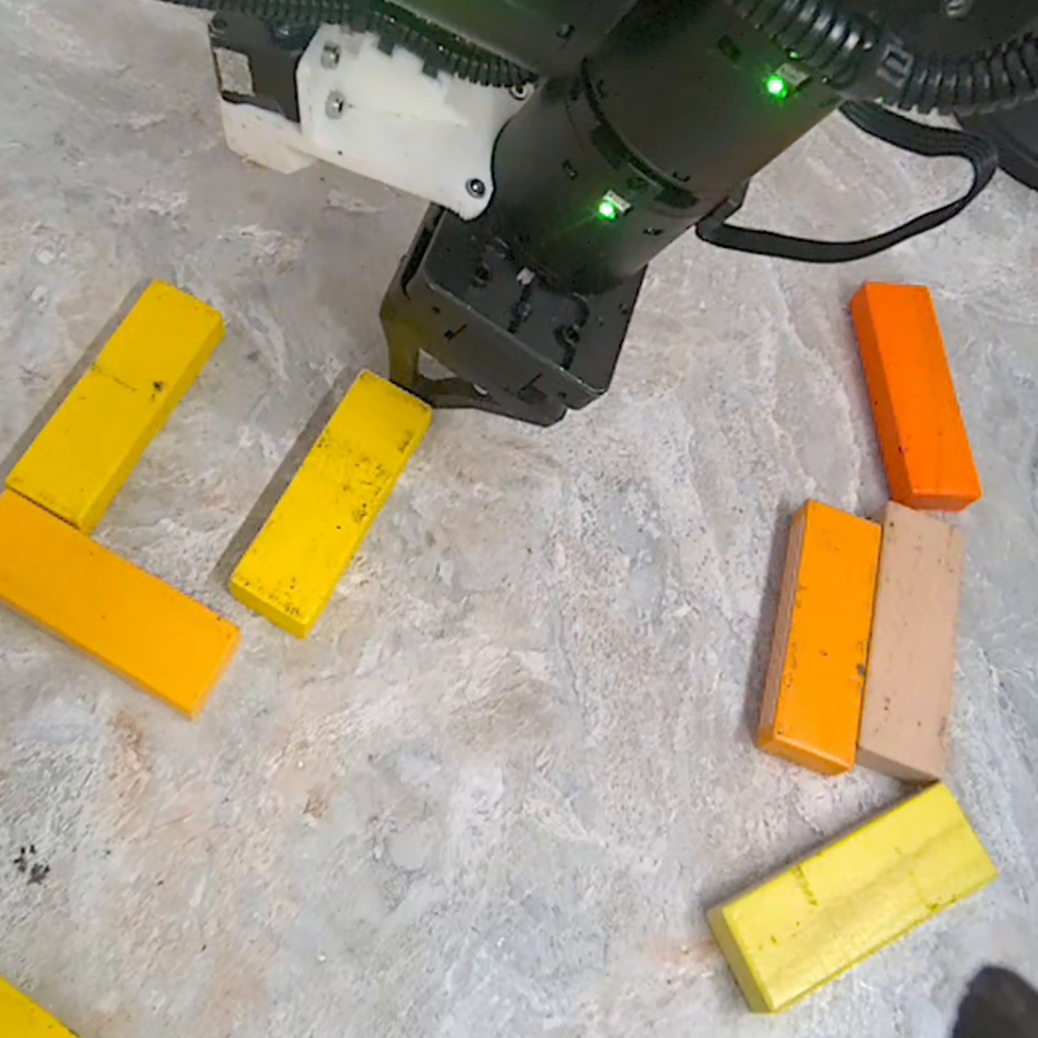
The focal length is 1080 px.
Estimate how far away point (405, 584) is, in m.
0.37
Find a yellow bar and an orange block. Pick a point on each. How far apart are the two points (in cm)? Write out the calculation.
Yellow bar: at (297, 563), depth ≈ 35.7 cm
Orange block: at (930, 469), depth ≈ 40.4 cm
Offset in the image plane ≈ 23.3 cm
Depth offset = 40.4 − 35.7 = 4.7 cm
Straight-line distance = √(offset in the image plane² + depth offset²) = √(23.3² + 4.7²) = 23.8 cm
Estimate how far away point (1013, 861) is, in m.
0.36
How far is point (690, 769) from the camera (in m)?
0.35
